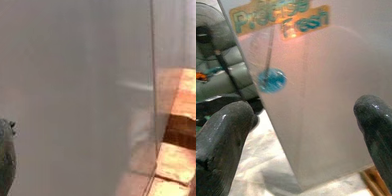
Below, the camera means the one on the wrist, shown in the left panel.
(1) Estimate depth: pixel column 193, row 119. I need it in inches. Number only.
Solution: 36.7
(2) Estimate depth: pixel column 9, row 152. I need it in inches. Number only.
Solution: 3.7
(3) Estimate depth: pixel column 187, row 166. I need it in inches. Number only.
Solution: 32.8
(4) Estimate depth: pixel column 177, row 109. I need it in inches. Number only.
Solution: 37.8
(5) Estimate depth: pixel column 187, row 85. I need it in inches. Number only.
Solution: 40.1
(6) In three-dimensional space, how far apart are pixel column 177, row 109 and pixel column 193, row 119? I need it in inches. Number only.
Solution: 1.9
